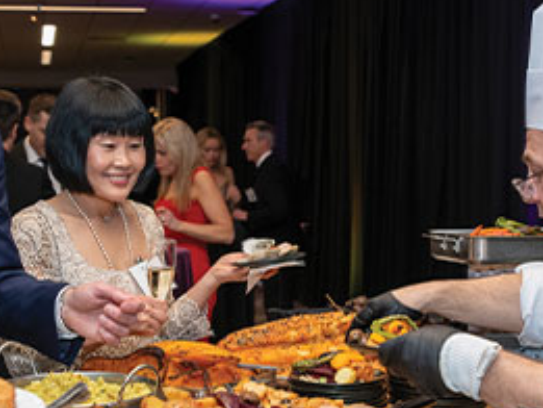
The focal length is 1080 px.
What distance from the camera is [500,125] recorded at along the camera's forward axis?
6.47 meters

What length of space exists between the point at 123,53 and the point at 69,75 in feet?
9.97

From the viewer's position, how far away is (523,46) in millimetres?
6282

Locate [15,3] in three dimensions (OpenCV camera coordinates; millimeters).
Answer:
(-2811, -2199, 11991)

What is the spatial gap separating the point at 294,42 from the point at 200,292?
863cm

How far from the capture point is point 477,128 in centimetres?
680

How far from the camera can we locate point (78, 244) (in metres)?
3.27

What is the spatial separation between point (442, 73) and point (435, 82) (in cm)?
15

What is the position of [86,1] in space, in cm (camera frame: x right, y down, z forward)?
(-203, -221, 1196)

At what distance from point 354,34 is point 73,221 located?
21.4 ft

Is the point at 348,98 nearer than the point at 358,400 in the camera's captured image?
No

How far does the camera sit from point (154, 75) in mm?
19853

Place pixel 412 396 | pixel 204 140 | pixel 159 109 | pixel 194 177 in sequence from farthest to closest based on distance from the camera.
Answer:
pixel 159 109
pixel 204 140
pixel 194 177
pixel 412 396

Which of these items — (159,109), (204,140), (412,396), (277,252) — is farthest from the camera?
(159,109)

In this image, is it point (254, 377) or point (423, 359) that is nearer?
point (423, 359)

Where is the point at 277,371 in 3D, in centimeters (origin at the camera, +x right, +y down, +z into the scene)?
(1, 40, 258)

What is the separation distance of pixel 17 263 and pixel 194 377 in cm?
50

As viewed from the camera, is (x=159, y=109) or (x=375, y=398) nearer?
(x=375, y=398)

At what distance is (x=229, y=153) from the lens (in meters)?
15.1

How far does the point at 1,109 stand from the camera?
571 centimetres

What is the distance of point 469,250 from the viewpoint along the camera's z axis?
3.28 meters

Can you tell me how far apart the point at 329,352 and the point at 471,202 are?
456 centimetres

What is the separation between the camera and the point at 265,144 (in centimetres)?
960
